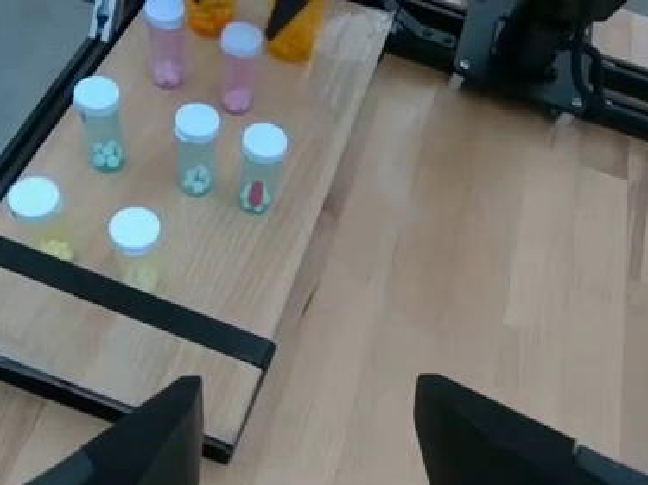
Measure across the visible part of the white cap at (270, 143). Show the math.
Actual size ≈ 2.7 cm
Opposite edges: (242, 143), (287, 143)
Size in pixels = 287 − 242 = 45 px
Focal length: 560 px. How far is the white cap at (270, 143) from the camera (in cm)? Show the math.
Distance from the camera = focal length × actual size / size in pixels = 560 × 2.7 / 45 = 33.6 cm
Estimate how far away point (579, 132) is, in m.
0.529
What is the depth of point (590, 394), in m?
0.408
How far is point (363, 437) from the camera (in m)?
0.375
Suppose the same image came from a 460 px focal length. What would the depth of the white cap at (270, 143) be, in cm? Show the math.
Distance from the camera = focal length × actual size / size in pixels = 460 × 2.7 / 45 = 27.6 cm
